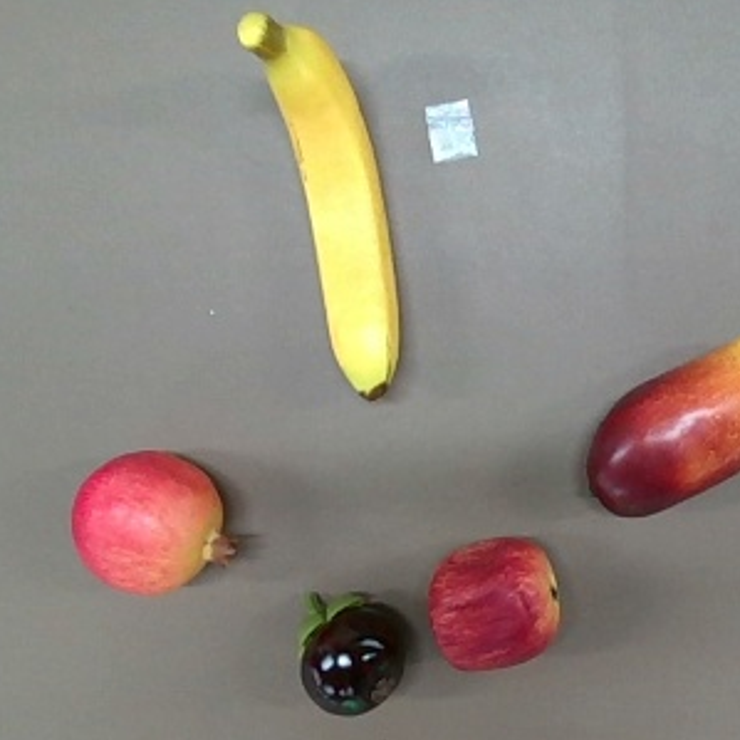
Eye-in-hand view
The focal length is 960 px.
To reach the horizontal middle of the picture, the apple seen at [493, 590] must slide left.
If the apple were picked up and set down at the dark fruit seen at [355, 634], it would have traveled across the image to the left.
